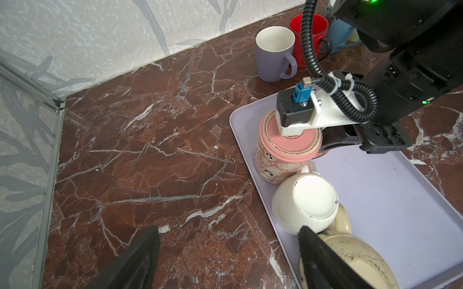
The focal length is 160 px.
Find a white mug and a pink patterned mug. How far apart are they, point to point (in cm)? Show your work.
White mug: at (305, 202), depth ≈ 19.7 cm
Pink patterned mug: at (282, 154), depth ≈ 21.3 cm
Difference across the image ≈ 5.8 cm
Depth difference = 21.3 - 19.7 = 1.6 cm
Total distance = √(difference across the image² + depth difference²) = √(5.8² + 1.6²) = 6.0 cm
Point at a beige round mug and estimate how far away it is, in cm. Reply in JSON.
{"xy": [351, 255], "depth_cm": 18.5}
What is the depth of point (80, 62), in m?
0.482
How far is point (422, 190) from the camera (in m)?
0.276
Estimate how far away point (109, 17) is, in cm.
43.3
